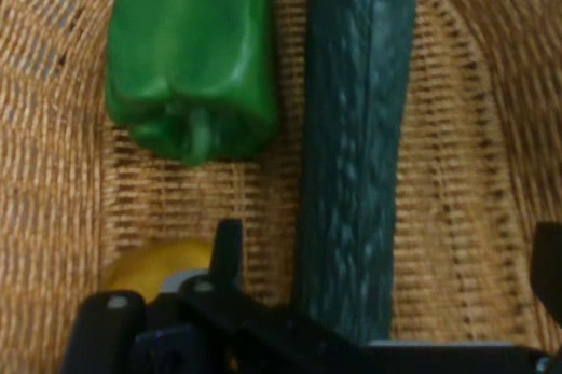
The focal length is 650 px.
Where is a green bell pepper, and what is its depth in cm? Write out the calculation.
Location: (191, 63)
Opposite edges: (107, 55), (273, 47)
Size in pixels = √((273 − 107)² + (55 − 47)²) = 166 px
True size ≈ 6.1 cm
Distance = focal length × true size ÷ size in pixels = 650 × 6.1 ÷ 166 = 23.9 cm
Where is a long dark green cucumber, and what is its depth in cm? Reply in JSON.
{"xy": [358, 79], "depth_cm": 21.4}
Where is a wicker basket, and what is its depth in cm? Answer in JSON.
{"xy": [29, 185], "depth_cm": 26.8}
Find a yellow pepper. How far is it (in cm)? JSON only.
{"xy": [152, 268], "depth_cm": 22.9}
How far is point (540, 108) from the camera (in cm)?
26.2
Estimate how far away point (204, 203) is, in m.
0.28
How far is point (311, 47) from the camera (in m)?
0.23
